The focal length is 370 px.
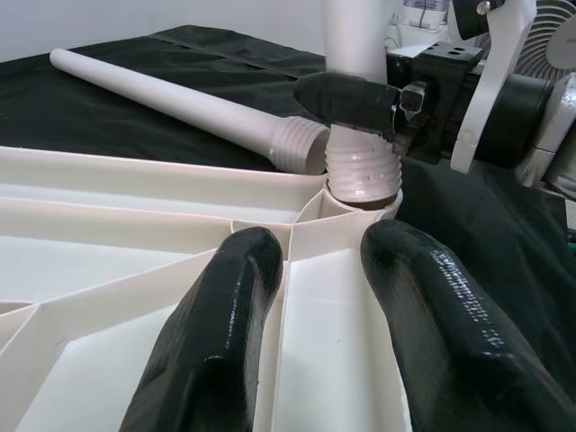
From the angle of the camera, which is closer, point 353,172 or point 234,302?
point 234,302

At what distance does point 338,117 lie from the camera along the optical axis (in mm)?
187

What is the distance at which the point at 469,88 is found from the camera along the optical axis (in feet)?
0.52

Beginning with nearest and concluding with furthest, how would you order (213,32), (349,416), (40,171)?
(349,416)
(40,171)
(213,32)

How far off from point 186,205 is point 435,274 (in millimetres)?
197

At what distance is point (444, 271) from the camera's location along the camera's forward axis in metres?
0.07

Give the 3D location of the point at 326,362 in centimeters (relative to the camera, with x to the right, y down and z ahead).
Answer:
(1.8, 6.3, 15.8)

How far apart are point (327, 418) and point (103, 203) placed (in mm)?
185

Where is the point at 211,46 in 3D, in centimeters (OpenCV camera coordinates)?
(-11.4, -26.9, 55.5)

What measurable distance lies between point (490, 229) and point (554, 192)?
0.10 m

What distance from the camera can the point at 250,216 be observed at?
0.23 m

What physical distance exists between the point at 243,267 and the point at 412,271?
34 mm

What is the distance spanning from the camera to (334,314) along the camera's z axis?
17.9 centimetres

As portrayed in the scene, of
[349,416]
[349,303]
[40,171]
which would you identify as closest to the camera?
[349,416]

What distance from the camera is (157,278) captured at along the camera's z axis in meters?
0.17

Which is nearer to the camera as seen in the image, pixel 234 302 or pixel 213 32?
pixel 234 302

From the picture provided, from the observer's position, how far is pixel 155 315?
0.18 meters

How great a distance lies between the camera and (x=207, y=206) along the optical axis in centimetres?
24.1

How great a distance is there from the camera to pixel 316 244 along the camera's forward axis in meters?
0.21

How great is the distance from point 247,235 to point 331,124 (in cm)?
13.7

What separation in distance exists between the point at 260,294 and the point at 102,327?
12.8 centimetres

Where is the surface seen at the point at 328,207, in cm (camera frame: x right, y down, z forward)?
(2.7, -0.7, 22.6)

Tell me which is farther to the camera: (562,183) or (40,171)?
(40,171)
